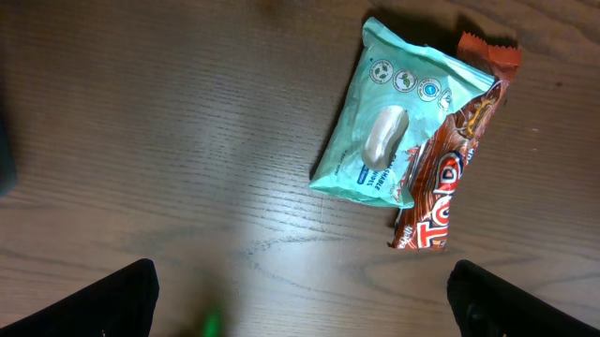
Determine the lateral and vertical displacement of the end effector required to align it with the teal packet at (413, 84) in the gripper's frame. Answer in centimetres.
right: 6.6 centimetres, up: 3.8 centimetres
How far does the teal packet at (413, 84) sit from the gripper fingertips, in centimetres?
13.6 centimetres
